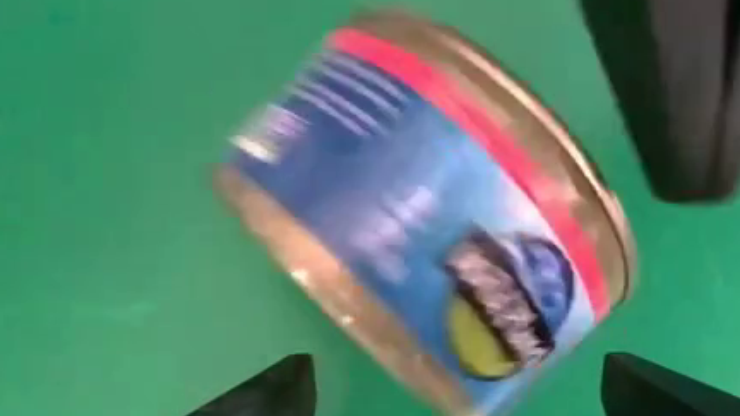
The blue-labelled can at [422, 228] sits 0.04 meters from the gripper's fingertips.
